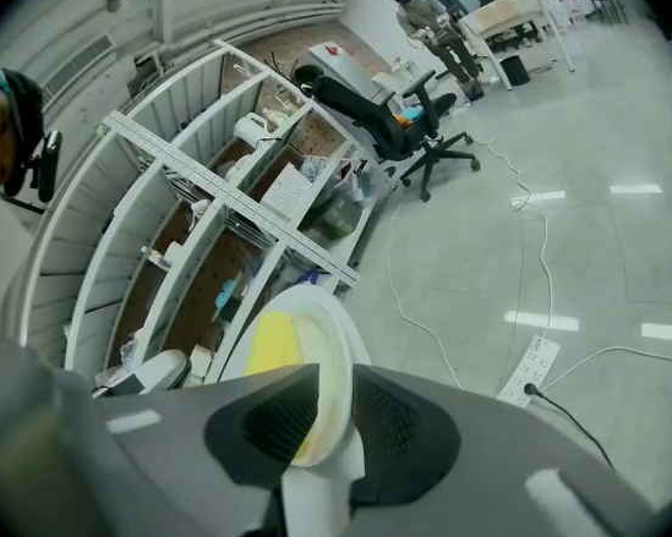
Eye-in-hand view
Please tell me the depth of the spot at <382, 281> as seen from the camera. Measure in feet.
around 3.5 ft

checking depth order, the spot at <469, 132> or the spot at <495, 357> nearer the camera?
the spot at <495, 357>

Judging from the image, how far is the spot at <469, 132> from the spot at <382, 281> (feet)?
around 4.7 ft

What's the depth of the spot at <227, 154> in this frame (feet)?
around 4.5 ft

